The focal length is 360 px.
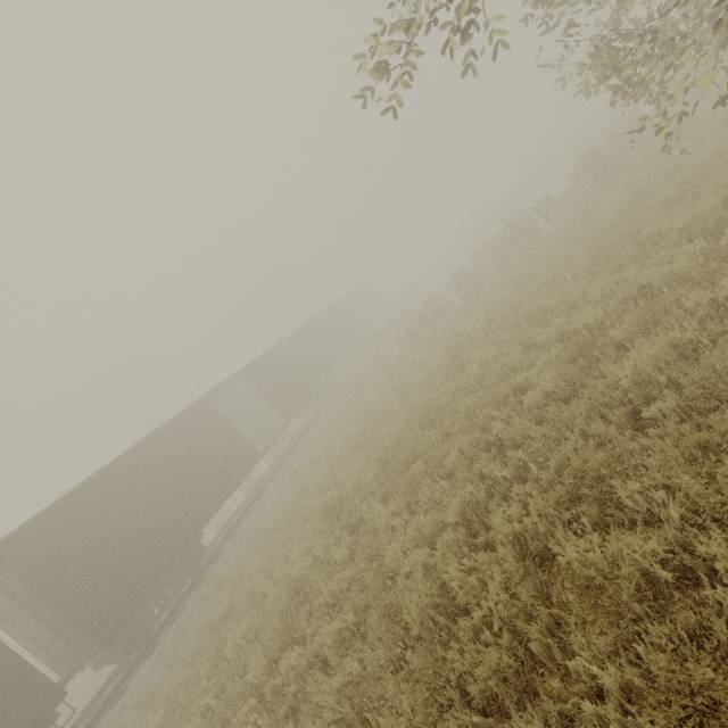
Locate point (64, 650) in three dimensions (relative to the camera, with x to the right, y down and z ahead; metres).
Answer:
(-7.98, 7.62, 9.70)

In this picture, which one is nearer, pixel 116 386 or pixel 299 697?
pixel 299 697

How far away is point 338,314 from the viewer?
99.9 ft

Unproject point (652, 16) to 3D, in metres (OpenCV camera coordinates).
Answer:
(5.01, -6.04, 6.32)

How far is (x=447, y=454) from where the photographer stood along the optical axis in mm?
6988

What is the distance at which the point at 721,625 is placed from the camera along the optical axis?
2506 millimetres

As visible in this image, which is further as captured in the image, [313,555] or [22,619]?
[22,619]

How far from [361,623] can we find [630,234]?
30.4ft

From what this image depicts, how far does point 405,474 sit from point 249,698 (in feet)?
14.5

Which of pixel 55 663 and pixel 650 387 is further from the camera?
pixel 55 663

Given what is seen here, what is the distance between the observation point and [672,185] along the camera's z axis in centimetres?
867

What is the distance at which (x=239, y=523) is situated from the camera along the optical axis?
1427 cm

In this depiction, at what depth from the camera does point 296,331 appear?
2412 centimetres

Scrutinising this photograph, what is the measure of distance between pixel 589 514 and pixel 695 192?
7.39m

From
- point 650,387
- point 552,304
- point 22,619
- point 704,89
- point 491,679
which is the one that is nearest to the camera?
point 491,679

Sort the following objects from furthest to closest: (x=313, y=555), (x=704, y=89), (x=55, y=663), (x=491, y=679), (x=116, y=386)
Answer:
(x=116, y=386), (x=55, y=663), (x=313, y=555), (x=704, y=89), (x=491, y=679)

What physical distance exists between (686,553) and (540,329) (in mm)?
5813

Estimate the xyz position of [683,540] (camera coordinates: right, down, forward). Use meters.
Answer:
(2.71, 1.50, 3.09)

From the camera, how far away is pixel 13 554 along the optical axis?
29.3 feet

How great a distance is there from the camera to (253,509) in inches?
575

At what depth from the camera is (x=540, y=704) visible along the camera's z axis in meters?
3.12

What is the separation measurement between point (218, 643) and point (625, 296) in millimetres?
10599
